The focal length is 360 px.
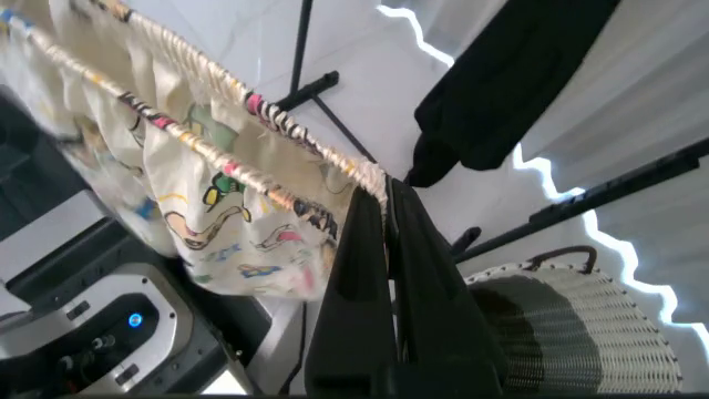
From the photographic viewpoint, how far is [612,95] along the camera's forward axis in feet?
3.06

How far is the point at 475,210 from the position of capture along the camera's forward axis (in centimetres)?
121.6

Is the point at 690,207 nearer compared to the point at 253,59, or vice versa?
the point at 690,207

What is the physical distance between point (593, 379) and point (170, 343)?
0.90 meters

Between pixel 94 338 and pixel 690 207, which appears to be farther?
pixel 690 207

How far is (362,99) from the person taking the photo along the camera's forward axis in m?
1.27

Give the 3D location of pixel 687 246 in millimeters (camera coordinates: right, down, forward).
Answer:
(961, 130, 1001)

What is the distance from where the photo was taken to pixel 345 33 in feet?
4.41

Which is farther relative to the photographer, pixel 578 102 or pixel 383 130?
pixel 383 130

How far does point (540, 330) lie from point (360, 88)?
950 millimetres

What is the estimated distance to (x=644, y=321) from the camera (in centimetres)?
71.5

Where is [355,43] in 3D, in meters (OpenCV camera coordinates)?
(0.014, -0.591, 1.339)

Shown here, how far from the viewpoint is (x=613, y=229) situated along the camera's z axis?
1146 mm

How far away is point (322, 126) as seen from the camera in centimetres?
120.2

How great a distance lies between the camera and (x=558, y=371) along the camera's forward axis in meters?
0.90

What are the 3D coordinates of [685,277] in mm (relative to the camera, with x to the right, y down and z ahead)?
(1000, 229, 1048)

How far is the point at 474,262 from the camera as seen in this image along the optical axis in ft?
3.77

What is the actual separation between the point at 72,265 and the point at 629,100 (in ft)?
4.02

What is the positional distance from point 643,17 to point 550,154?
44.8cm

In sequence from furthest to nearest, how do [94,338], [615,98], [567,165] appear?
1. [567,165]
2. [615,98]
3. [94,338]

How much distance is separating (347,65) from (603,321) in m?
1.09

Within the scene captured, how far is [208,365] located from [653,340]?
0.85 m

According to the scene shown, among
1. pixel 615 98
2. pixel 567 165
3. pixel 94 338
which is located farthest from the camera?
pixel 567 165
